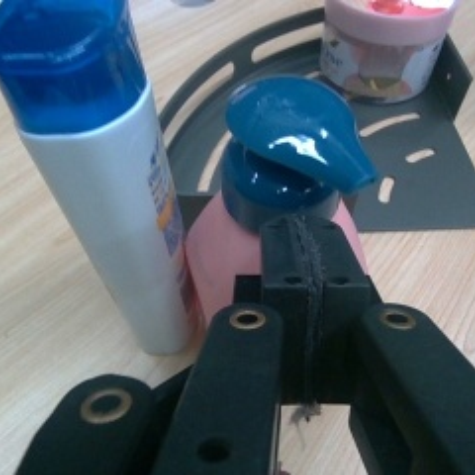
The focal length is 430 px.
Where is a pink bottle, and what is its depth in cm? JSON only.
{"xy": [295, 161], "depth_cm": 10.9}
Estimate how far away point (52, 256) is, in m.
0.260
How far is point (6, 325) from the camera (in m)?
0.234
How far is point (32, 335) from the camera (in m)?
0.231
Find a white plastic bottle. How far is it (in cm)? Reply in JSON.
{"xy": [58, 44], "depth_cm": 9.8}
